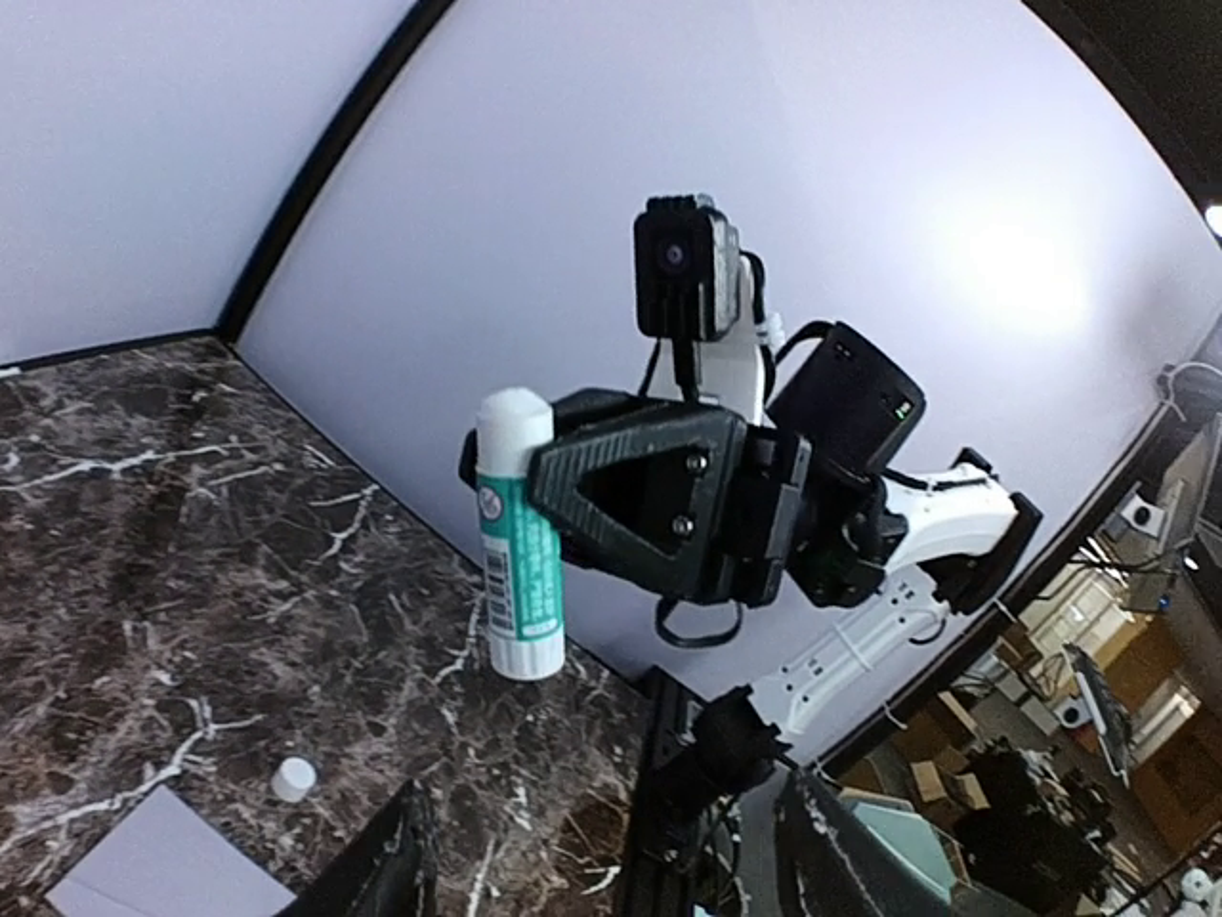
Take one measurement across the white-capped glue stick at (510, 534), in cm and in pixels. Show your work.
Actual span ≈ 2.0 cm
Edge pixels: (482, 536), (554, 532)
Span in the image = √((554 - 482)² + (536 - 532)²) = 72 px
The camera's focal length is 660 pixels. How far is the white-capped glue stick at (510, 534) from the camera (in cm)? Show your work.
Depth = focal length · actual span / span in the image = 660 · 2.0 / 72 = 18.3 cm
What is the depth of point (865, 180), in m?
0.63
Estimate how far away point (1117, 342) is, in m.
0.61
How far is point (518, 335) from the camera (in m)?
0.74
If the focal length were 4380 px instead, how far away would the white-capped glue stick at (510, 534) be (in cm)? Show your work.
Depth = focal length · actual span / span in the image = 4380 · 2.0 / 72 = 121.7 cm
